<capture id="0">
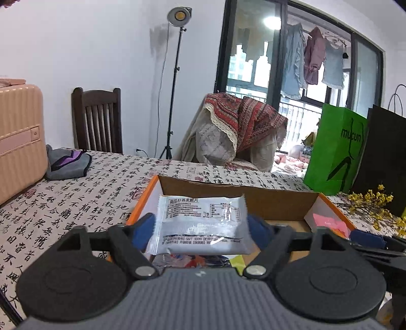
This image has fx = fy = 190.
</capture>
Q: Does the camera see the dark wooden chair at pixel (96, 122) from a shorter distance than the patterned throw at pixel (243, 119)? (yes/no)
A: yes
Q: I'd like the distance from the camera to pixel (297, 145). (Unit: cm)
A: 335.1 centimetres
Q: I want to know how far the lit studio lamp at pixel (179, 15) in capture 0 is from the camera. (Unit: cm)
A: 114.0 centimetres
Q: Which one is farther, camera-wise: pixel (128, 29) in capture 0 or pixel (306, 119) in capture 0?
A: pixel (306, 119) in capture 0
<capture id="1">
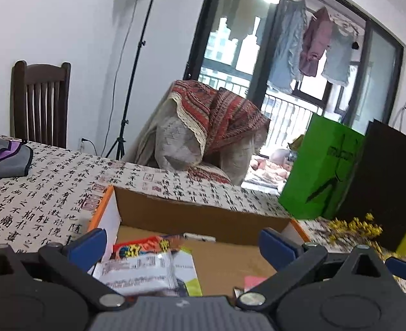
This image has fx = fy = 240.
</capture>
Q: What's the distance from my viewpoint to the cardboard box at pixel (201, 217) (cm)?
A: 38.9 centimetres
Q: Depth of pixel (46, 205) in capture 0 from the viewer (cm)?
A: 27.4 centimetres
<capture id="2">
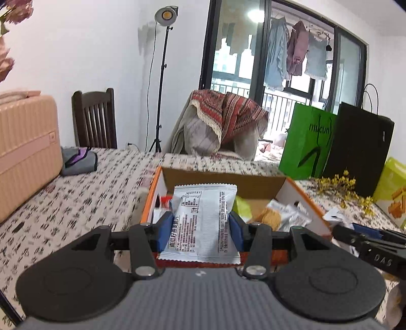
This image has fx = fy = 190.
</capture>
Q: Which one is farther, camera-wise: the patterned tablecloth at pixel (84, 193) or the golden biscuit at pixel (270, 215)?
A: the patterned tablecloth
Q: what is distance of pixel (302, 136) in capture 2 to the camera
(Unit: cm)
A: 56.7 centimetres
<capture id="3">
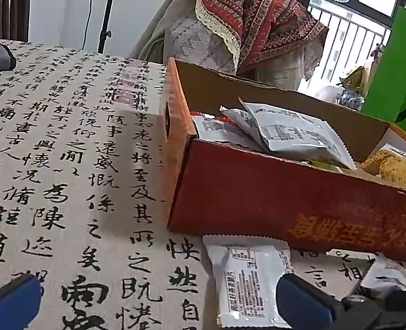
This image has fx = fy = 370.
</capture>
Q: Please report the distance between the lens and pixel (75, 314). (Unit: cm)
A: 16.4 centimetres
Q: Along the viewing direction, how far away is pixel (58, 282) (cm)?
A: 17.8 centimetres
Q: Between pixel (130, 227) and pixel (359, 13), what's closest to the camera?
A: pixel (130, 227)
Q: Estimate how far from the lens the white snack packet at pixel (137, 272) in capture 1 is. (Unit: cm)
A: 20.5 centimetres
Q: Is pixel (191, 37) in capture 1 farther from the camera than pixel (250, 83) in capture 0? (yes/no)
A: no
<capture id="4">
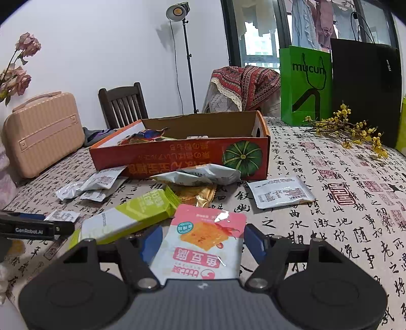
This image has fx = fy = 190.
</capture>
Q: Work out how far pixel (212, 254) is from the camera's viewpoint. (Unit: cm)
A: 12.6 centimetres
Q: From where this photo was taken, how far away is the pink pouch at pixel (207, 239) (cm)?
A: 13.6 centimetres
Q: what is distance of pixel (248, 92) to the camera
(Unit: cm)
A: 102.6 centimetres
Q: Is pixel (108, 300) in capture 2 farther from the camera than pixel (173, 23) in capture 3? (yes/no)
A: no
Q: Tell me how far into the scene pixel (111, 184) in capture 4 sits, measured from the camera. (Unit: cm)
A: 27.3 centimetres
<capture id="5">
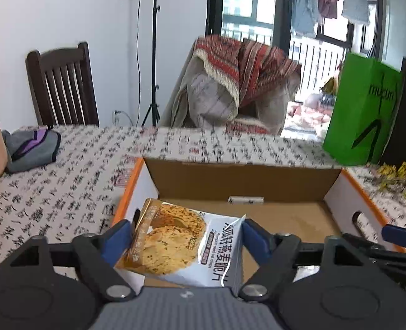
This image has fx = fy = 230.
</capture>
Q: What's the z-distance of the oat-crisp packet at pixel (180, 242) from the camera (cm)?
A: 12.8 centimetres
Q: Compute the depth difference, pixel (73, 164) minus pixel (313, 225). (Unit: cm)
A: 8.9 centimetres
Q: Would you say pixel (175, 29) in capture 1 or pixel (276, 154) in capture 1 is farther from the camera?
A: pixel (276, 154) in capture 1
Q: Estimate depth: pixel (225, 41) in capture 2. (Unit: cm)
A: 231.0 centimetres
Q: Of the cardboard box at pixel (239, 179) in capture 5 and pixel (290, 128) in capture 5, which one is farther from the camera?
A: pixel (290, 128) in capture 5
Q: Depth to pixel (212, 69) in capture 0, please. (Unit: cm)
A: 163.6 centimetres
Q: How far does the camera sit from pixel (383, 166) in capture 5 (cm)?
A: 44.0 centimetres
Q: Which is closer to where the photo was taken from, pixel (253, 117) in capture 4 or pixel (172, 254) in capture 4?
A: pixel (172, 254) in capture 4
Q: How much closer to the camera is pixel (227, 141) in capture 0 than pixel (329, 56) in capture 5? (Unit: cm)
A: 207.8 centimetres
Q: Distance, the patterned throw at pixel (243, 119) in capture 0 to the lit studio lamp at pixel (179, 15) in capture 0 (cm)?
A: 104.7 centimetres
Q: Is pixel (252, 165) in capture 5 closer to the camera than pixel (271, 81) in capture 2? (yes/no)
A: yes
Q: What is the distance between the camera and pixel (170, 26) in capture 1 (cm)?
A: 153.8 centimetres
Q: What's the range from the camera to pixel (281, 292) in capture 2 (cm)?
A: 4.5 centimetres
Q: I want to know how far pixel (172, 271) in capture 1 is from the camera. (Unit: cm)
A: 21.6 centimetres
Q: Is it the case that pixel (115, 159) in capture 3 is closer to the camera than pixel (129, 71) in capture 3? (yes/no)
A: yes
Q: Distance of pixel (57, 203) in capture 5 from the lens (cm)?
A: 31.1 centimetres
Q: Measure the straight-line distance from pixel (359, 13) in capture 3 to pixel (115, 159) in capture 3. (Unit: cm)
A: 398.0 centimetres
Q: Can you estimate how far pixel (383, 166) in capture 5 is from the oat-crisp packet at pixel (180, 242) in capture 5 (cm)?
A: 55.1 centimetres
